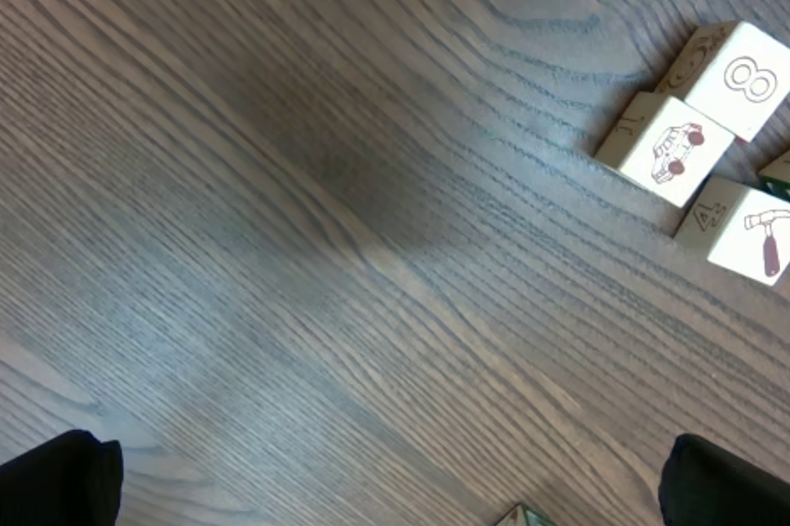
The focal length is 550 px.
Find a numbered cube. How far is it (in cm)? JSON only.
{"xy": [736, 71], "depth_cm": 18.5}
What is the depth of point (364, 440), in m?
0.280
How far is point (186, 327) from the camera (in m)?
0.261
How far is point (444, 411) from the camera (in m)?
0.272
